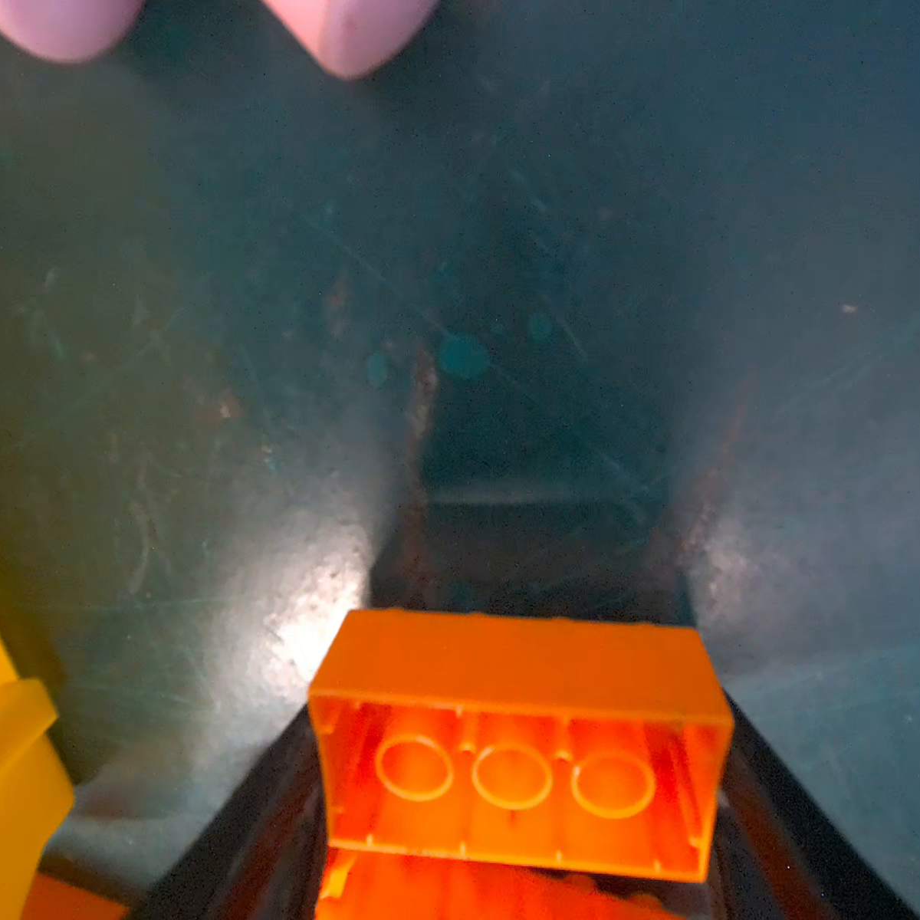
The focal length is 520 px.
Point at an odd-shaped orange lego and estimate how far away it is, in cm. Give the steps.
Position in the image: (523, 742)
Edge pixels: (312, 719), (725, 758)
Apparent span = √((725 - 312)² + (758 - 719)²) = 415 px
Real span ≈ 5.7 cm
Distance from the camera = focal length × real span / apparent span = 520 × 5.7 / 415 = 7.1 cm
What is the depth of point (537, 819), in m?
0.077
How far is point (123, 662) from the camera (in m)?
0.110
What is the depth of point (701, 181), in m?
0.075
